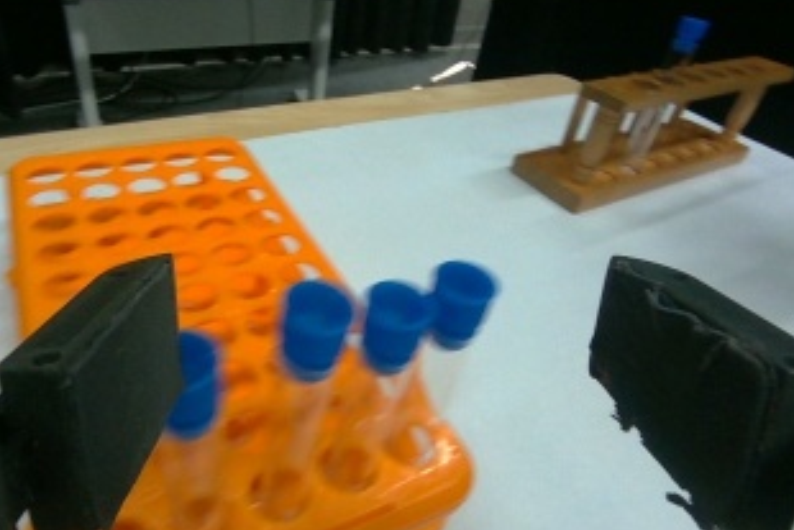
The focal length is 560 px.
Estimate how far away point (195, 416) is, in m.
0.093
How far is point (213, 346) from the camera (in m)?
0.093
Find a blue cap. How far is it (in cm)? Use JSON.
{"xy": [398, 305], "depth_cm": 13.2}
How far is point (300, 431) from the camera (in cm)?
13.6
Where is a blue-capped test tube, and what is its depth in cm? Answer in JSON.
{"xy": [318, 313], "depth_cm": 11.9}
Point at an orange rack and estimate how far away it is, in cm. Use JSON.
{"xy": [111, 206], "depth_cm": 26.6}
